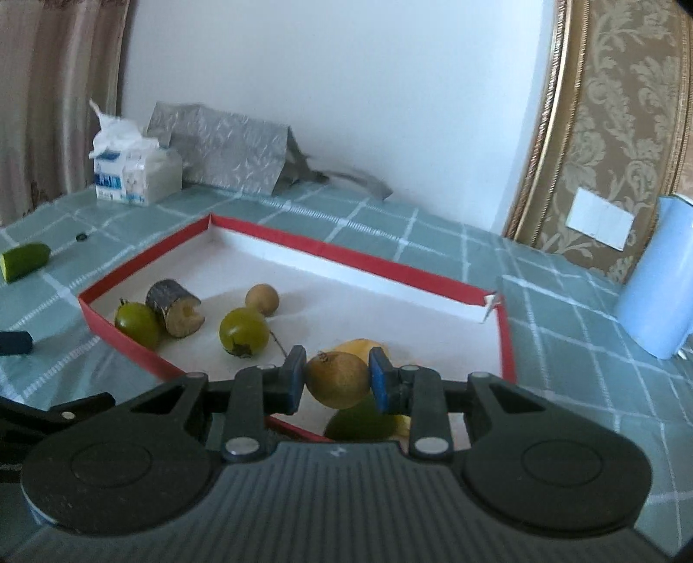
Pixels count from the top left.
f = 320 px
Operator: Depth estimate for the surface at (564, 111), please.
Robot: 46.1 cm, roughly.
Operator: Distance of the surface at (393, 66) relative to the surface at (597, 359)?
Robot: ~69.5 cm
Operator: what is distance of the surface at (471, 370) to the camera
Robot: That's 24.4 cm.
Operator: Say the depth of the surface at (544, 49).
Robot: 45.6 cm.
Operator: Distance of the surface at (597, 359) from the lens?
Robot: I'd say 28.0 cm.
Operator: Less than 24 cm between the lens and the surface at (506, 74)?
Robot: no
